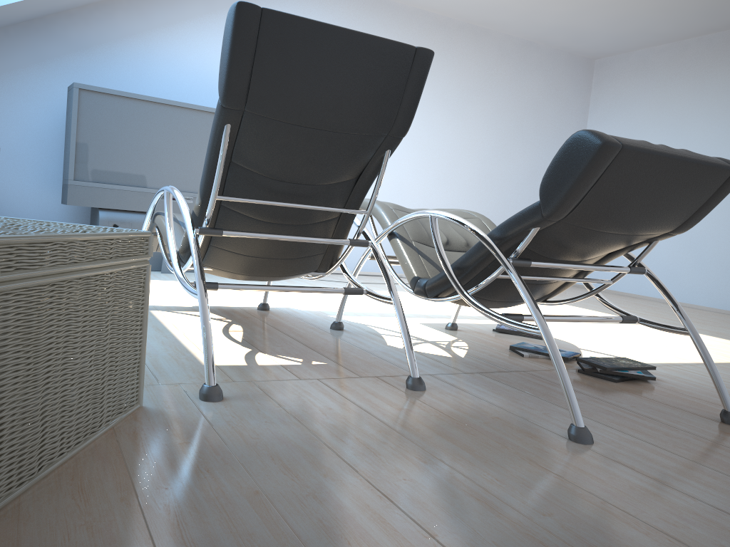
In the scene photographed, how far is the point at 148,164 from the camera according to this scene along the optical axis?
17.3 feet

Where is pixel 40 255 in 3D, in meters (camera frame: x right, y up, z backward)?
(-0.64, 0.04, -1.24)

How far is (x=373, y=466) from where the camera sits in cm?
155

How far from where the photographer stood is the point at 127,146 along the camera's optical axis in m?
5.17

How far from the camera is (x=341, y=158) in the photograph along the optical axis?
2.40 m

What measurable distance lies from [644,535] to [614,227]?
1204 mm

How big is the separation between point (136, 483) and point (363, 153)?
1.50 m

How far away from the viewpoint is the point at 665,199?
2198 millimetres

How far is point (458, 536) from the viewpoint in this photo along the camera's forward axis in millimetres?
1242

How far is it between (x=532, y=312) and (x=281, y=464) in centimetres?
101

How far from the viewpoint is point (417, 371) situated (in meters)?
2.35

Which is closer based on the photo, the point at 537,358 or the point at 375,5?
the point at 537,358

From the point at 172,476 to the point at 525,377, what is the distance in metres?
1.72

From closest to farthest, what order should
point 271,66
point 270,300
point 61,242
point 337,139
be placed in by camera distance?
point 61,242, point 271,66, point 337,139, point 270,300

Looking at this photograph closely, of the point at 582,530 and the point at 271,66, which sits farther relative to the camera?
the point at 271,66

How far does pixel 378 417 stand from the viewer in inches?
76.7

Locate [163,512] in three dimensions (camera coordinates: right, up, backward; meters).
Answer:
(-0.39, -0.46, -1.23)

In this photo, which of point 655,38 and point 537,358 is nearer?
point 537,358

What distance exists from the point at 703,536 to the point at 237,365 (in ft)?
5.39

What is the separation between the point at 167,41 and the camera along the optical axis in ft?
18.7

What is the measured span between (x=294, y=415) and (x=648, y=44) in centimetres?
716

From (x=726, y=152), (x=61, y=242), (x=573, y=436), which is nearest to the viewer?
(x=61, y=242)

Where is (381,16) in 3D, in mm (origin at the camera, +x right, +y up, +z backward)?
(169, 2705, -6653)
